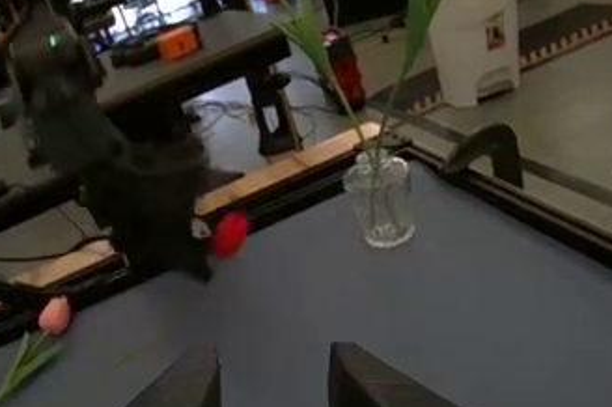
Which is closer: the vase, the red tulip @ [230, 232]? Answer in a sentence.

The vase sits closer.

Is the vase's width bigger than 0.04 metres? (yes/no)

Yes

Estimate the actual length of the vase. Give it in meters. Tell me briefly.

Best guess, 0.100 metres.

